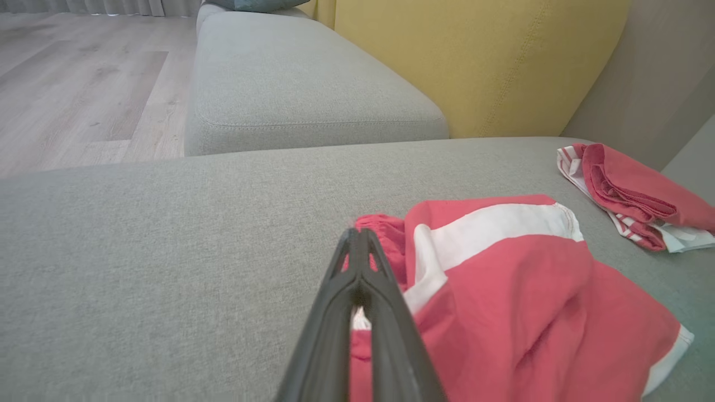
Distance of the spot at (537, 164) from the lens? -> 39.6 cm
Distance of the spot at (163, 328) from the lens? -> 16.3 cm
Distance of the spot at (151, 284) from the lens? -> 18.3 cm
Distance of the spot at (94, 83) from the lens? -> 125.9 cm
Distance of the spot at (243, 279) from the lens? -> 19.4 cm
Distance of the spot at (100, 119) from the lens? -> 102.1 cm
